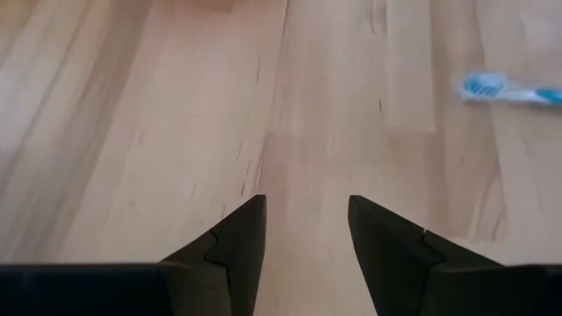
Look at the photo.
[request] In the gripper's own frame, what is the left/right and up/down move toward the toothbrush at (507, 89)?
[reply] 19 centimeters to the right; 3 centimeters up
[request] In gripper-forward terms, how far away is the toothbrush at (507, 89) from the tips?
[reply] 16 centimeters
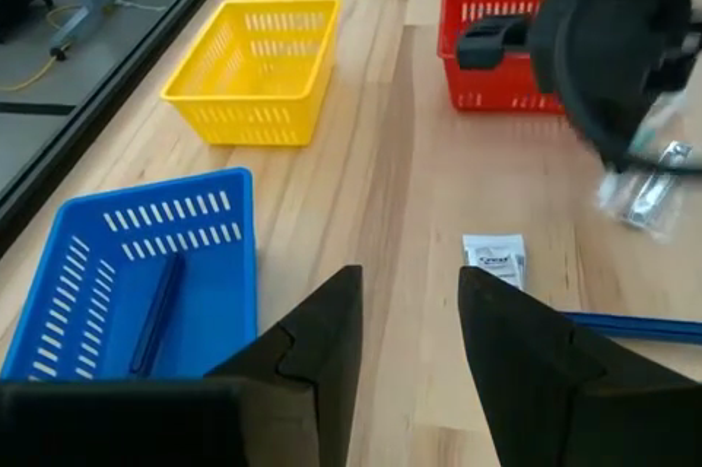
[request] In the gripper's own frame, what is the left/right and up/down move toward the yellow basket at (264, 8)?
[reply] 11 centimeters to the left; 8 centimeters up
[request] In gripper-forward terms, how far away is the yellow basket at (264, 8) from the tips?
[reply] 37 centimeters
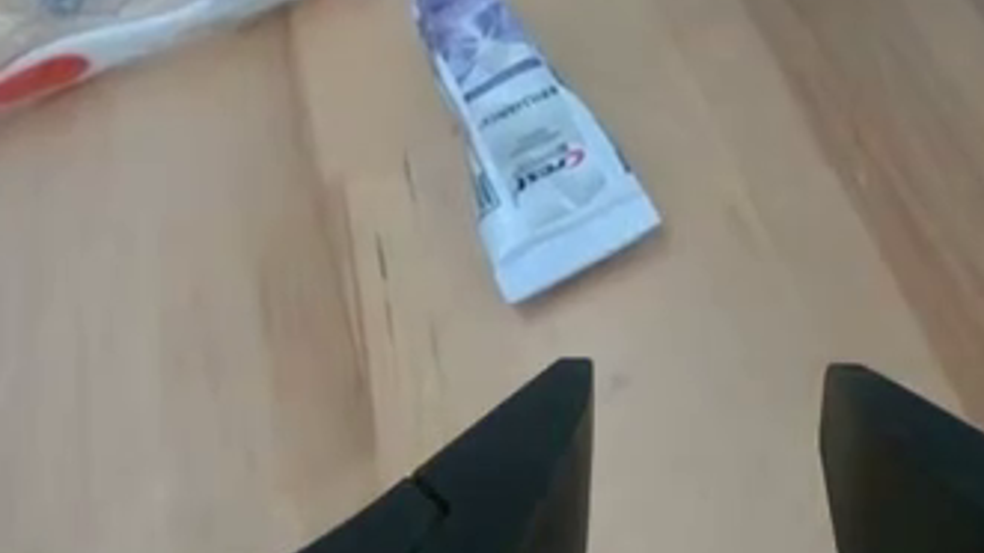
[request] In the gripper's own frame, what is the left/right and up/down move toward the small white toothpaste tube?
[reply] 3 centimeters to the left; 0 centimeters up
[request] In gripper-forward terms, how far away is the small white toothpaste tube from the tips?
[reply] 11 centimeters
